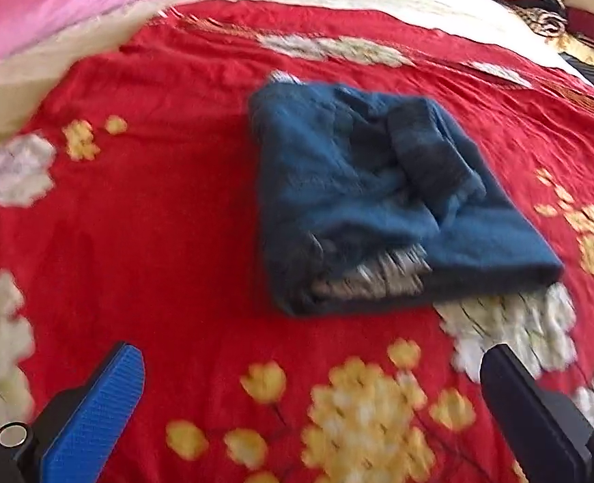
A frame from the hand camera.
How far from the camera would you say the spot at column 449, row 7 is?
100.8 cm

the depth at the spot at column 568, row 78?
65.5 cm

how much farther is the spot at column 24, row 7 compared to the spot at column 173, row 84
10.1 cm

